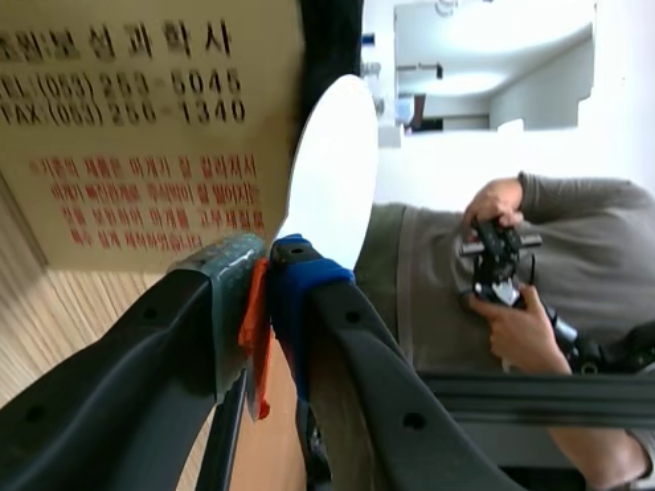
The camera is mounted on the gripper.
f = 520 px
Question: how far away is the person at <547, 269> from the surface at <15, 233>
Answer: ~86.2 cm

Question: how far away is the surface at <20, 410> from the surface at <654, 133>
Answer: ~273.7 cm

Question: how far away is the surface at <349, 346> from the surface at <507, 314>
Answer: ~77.1 cm

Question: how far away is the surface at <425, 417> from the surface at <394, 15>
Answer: ~258.4 cm

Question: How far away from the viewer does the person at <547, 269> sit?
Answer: Depth: 88.6 cm.

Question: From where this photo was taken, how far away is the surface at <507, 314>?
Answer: It's about 79.1 cm away.

